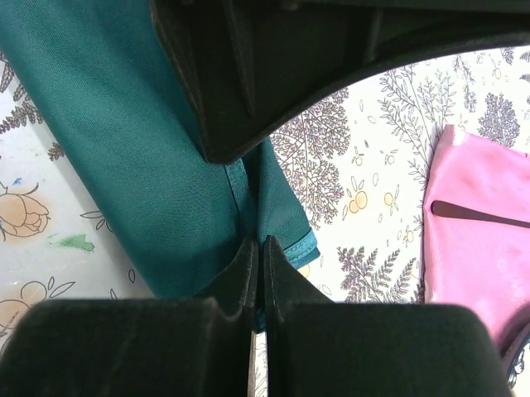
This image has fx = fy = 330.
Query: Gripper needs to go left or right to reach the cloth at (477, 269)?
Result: Right.
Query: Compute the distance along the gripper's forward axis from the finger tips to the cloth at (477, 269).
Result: 1.7 inches.
